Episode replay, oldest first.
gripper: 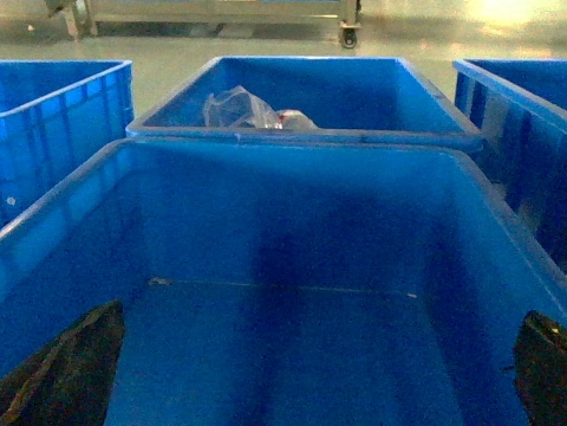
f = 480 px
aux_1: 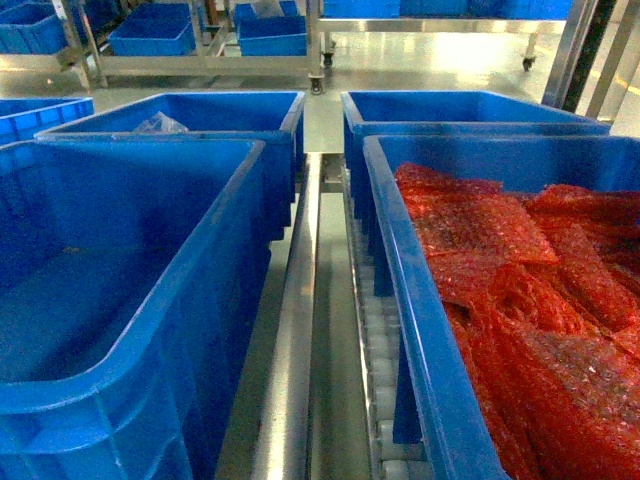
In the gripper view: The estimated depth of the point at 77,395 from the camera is 8.2 centimetres.
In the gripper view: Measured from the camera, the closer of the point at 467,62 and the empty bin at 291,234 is the empty bin at 291,234.
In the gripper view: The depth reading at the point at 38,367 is 7.6 centimetres.
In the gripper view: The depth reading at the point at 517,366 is 10.3 centimetres.
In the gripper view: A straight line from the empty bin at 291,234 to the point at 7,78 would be 74.5 centimetres long.
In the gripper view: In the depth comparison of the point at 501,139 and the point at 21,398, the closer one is the point at 21,398.
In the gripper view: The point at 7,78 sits 90.8 centimetres from the camera.
